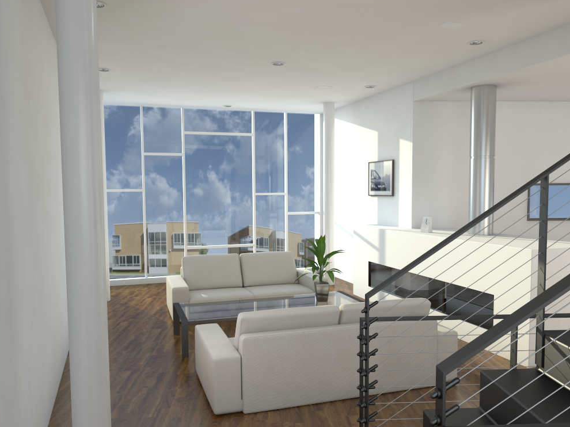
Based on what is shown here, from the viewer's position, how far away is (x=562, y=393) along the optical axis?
6.22 feet

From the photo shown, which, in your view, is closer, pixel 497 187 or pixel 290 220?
pixel 497 187

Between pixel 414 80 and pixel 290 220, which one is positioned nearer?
pixel 414 80

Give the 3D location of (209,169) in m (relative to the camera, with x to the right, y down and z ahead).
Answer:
(-1.07, -0.62, 7.25)

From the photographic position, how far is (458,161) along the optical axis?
550 centimetres

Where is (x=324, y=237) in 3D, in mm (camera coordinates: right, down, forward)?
(345, 210, 4462)

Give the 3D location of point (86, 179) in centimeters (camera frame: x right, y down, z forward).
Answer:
(-75, -13, 194)

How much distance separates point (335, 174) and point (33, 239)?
5.28 metres

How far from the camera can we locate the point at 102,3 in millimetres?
3099

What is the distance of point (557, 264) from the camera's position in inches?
142

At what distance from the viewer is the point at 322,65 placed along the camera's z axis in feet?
15.4

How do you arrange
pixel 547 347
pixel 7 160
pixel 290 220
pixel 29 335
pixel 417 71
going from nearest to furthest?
pixel 7 160 → pixel 547 347 → pixel 29 335 → pixel 417 71 → pixel 290 220

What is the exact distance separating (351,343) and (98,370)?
5.13ft

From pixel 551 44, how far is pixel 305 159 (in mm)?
4331

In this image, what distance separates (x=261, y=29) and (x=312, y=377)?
2386 mm

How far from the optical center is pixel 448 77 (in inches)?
192

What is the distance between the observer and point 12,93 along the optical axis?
6.89 feet

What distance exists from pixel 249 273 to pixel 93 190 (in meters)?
3.72

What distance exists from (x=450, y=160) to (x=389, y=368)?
9.92ft

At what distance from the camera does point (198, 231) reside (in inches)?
285

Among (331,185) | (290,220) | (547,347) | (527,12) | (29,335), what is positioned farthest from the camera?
(290,220)

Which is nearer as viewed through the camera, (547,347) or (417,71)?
(547,347)

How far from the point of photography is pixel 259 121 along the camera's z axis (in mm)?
7463
